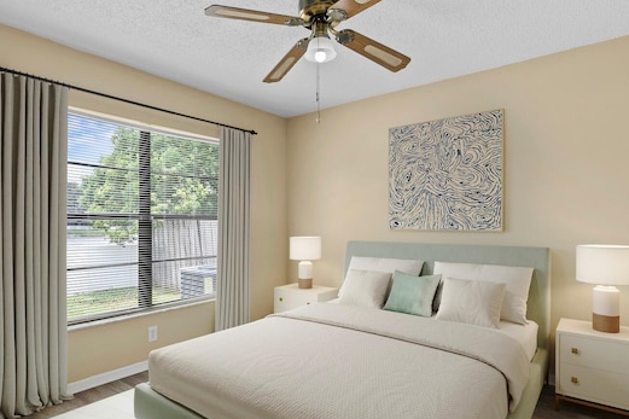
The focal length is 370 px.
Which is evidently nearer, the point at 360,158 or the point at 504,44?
the point at 504,44

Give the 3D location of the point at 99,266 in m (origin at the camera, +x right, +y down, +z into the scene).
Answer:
(-1.81, 0.48, 3.05)

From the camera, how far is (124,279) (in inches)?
127

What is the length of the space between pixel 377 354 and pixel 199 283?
237 cm

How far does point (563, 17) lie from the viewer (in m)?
2.55

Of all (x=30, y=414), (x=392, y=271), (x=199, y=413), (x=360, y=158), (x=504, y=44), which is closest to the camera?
(x=199, y=413)

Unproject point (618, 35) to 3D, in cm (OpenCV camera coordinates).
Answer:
(216, -123, 282)

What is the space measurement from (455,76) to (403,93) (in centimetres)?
51

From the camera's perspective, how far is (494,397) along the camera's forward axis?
1.74 metres

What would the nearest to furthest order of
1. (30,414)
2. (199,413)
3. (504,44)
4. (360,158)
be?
(199,413)
(30,414)
(504,44)
(360,158)

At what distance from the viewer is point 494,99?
3355 millimetres

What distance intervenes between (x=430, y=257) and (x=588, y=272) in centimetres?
118

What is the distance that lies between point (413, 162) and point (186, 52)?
7.40 ft

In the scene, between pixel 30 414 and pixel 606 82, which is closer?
pixel 30 414

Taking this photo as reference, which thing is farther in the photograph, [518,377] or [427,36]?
[427,36]

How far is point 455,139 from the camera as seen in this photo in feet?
11.5

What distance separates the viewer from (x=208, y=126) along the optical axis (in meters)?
3.85

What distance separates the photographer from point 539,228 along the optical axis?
3.14 meters

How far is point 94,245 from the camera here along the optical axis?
3.02 metres

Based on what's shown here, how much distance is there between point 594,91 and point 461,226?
1.38 meters

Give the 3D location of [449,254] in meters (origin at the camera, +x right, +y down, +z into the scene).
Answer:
(1.20, 0.40, 3.38)

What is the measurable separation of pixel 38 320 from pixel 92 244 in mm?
715

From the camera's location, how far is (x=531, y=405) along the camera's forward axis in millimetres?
2202
